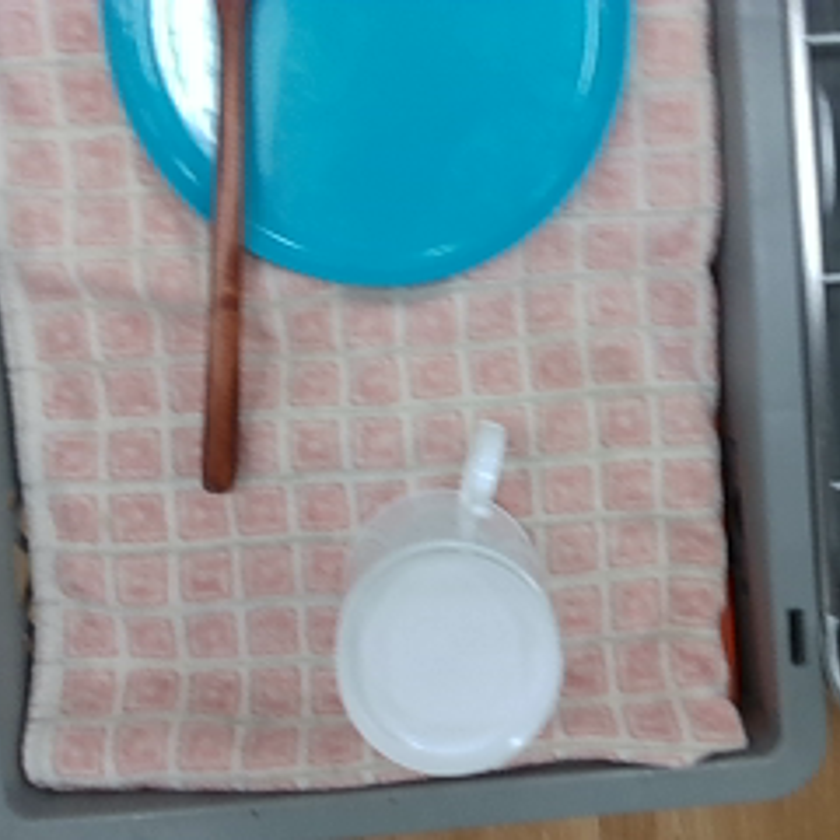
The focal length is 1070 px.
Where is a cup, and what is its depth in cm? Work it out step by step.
Pixel: (449, 642)
Edges: (338, 638), (543, 579)
Size in the image = √((543 - 338)² + (638 - 579)²) = 213 px
Real size ≈ 6.2 cm
Distance = focal length × real size / size in the image = 1070 × 6.2 / 213 = 31.1 cm
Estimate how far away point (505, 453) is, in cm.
38.3
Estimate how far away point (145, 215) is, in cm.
37.6
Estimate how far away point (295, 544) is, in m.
0.385
